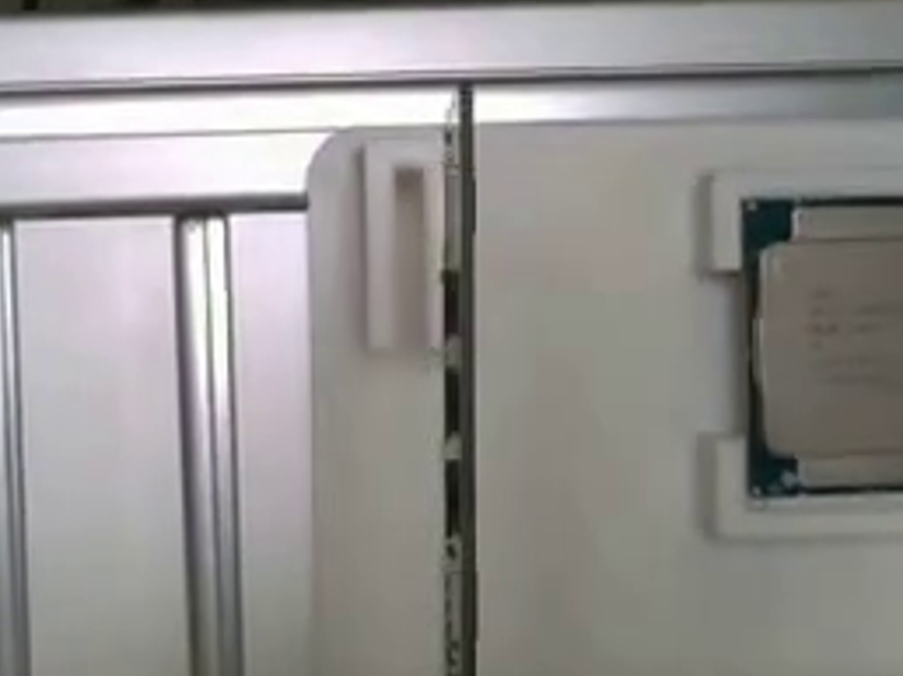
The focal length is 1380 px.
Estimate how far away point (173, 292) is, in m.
0.257
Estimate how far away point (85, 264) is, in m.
0.256
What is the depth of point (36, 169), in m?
0.255
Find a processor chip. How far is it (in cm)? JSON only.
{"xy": [869, 288], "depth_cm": 23.9}
